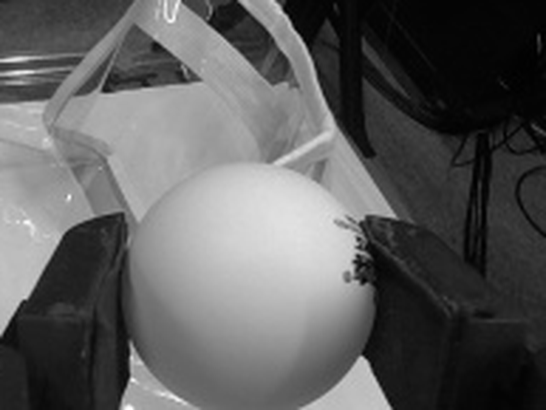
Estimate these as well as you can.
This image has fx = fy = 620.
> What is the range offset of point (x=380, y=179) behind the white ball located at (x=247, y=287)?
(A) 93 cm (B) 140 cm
(B)
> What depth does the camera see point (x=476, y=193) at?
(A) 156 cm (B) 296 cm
(A)
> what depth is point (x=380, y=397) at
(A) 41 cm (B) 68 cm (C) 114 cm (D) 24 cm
(A)
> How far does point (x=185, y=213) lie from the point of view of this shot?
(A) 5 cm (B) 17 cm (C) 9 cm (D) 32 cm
(C)
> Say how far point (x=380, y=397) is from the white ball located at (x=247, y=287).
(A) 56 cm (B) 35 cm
(B)
